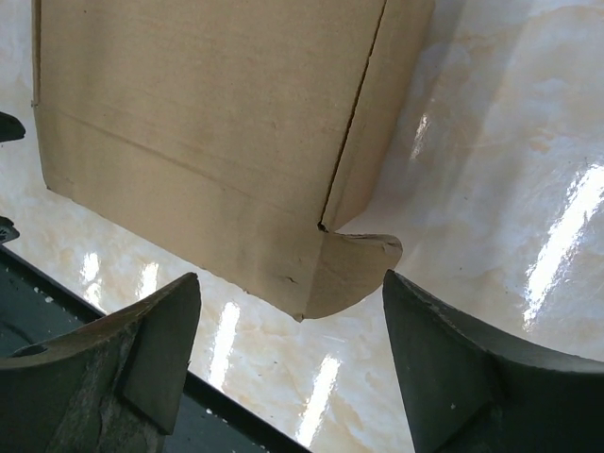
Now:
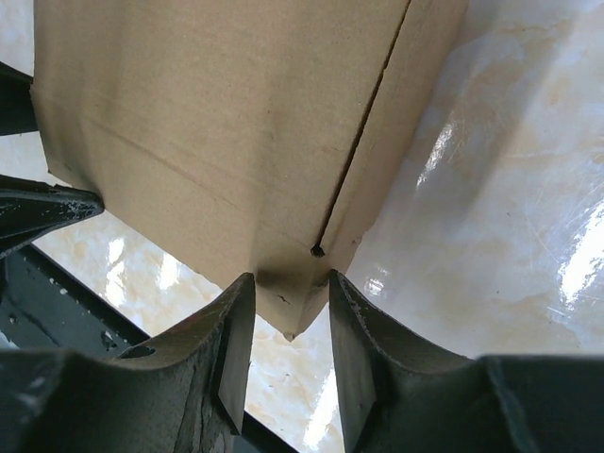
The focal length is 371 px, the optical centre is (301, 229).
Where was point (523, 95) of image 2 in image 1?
[471, 94]
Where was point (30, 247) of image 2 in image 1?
[11, 258]
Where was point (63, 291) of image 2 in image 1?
[49, 299]
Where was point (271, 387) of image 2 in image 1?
[260, 376]
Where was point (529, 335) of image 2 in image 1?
[490, 305]
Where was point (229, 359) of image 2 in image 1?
on the gripper
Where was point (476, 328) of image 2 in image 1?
hidden
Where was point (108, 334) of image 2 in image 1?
hidden
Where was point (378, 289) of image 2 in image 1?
hidden
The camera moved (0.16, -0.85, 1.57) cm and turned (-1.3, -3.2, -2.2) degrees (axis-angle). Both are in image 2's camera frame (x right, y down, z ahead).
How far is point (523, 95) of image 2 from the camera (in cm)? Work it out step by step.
Match in image 1: (471, 94)
Lens distortion: small
Corrected for the turn = (471, 94) rotated by (1.3, 3.2, 2.2) degrees = (504, 88)
Shift in x = 504 - 523 = -19 px
Pixels from centre = 504 - 301 = 203 px
Depth = (focal length × move right - pixels from centre × move ahead) / shift = (371 × 0.16 - 203 × 1.57) / (-19) = (59.36 - 318.71) / (-19) = -259.35 / (-19) = 13.7 cm
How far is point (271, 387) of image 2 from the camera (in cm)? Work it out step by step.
Match in image 1: (260, 376)
Lens distortion: small
Corrected for the turn = (260, 376) rotated by (1.3, 3.2, 2.2) degrees = (276, 364)
Shift in y = 364 - 387 = -23 px
Pixels from centre = 364 - 229 = 135 px
Depth = (focal length × move down - pixels from centre × move ahead) / shift = (371 × (-0.85) - 135 × 1.57) / (-23) = (-315.35 - 211.95) / (-23) = -527.3 / (-23) = 22.9 cm
